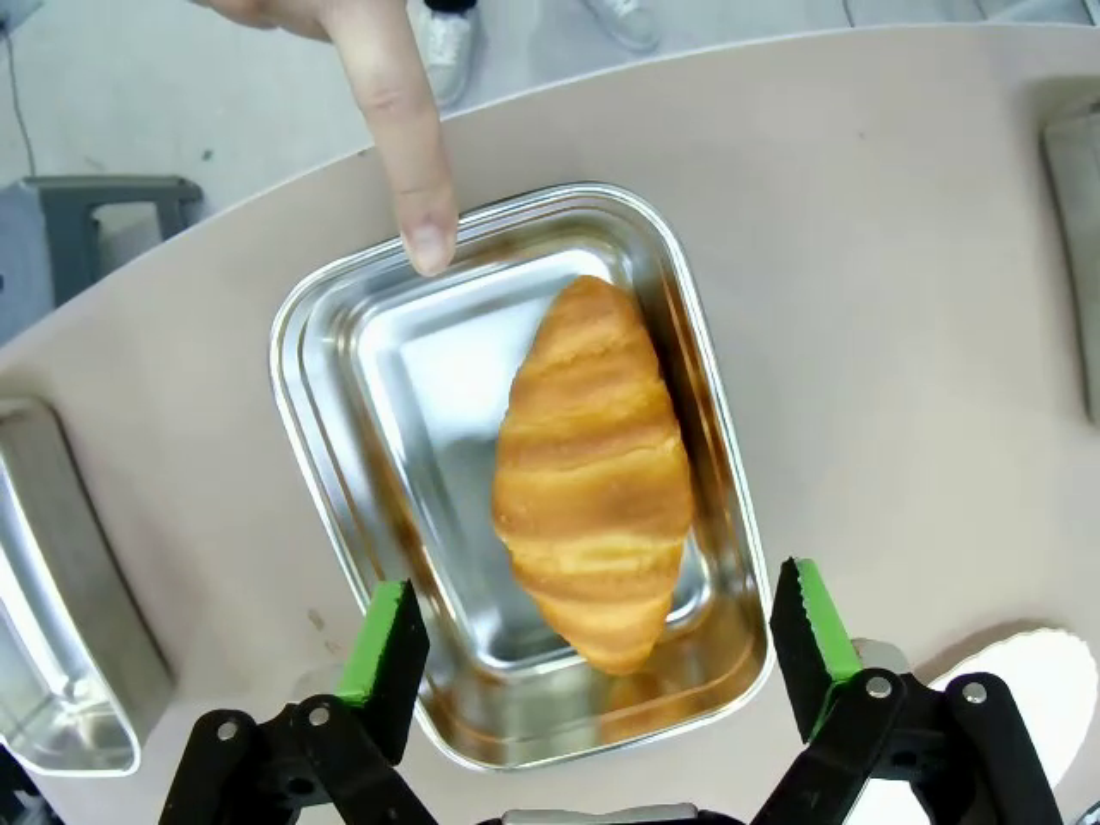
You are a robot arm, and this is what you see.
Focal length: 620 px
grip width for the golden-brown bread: 6.7 cm.
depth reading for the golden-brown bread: 19.3 cm.
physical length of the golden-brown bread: 11.6 cm.
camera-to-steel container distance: 21.3 cm.
